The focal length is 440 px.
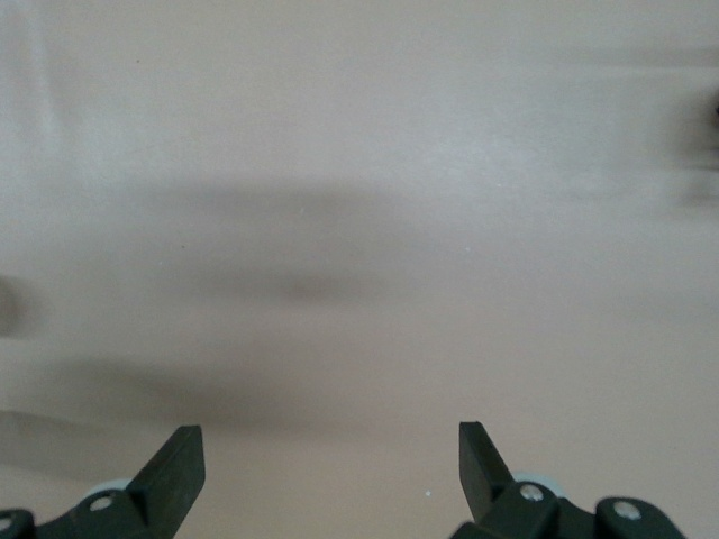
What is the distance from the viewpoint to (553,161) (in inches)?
18.47

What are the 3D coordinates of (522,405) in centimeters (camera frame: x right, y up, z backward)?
(19.8, -16.6, -53.3)

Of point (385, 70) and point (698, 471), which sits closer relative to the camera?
point (385, 70)

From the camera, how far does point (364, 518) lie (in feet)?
1.918

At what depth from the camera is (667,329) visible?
1.639ft

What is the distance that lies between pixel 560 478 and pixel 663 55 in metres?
0.501

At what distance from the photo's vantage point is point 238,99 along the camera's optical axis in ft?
1.573

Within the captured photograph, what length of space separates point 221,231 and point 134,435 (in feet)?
1.024

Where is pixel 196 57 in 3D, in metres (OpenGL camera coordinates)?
(-0.182, 0.234, -0.473)

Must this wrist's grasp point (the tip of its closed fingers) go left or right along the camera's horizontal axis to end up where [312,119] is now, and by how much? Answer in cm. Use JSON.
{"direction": "left", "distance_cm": 4.4}

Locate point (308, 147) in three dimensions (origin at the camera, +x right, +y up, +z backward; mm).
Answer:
(-60, 138, -485)

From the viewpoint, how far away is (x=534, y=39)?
0.444 metres

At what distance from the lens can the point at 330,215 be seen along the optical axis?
50.0 cm

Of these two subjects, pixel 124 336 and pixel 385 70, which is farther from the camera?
pixel 124 336

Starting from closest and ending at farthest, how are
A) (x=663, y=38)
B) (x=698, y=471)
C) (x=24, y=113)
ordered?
1. (x=663, y=38)
2. (x=24, y=113)
3. (x=698, y=471)

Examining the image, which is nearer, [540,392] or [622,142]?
[622,142]

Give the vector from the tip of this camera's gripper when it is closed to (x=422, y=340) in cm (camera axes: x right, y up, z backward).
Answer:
(8.4, -2.4, -36.1)

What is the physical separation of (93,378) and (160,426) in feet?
0.350

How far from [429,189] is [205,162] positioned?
258mm

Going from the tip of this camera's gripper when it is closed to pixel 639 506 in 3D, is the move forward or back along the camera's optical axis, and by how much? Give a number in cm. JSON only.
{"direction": "back", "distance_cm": 6.9}

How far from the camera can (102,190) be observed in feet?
1.683

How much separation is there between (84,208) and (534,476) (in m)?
0.651

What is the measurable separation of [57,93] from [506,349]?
0.600 meters

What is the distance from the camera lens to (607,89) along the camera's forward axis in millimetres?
449

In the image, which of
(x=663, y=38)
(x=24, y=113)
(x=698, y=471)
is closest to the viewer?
(x=663, y=38)

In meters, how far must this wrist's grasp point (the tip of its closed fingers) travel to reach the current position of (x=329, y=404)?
0.405

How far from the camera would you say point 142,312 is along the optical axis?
0.543 meters
